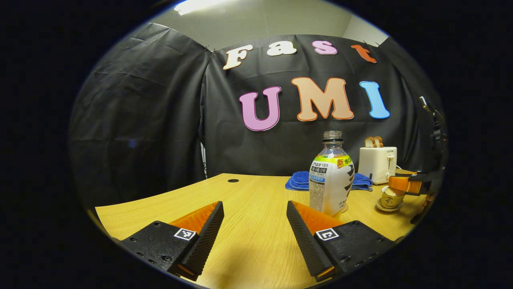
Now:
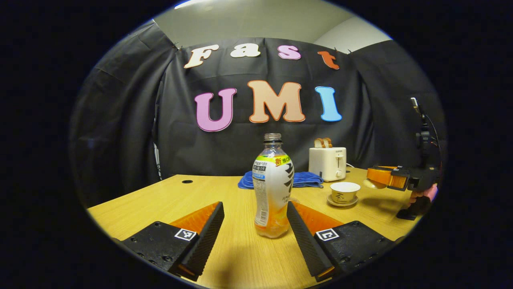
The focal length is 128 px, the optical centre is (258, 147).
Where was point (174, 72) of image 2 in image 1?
[213, 73]
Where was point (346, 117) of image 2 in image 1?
[394, 113]
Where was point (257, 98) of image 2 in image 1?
[303, 96]
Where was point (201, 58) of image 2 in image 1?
[238, 58]
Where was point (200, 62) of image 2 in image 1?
[239, 63]
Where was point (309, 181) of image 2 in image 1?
[359, 184]
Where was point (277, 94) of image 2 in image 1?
[323, 90]
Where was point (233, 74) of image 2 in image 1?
[275, 72]
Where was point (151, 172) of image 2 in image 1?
[197, 171]
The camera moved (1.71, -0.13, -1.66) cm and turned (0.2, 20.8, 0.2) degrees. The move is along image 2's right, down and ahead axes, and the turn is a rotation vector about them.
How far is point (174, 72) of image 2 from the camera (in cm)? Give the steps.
Match in image 1: (213, 73)
Lens distortion: too large to triangulate
Depth ≈ 77.1 cm
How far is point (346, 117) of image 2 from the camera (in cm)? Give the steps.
Match in image 1: (394, 113)
Lens distortion: too large to triangulate
Depth ≈ 78.6 cm
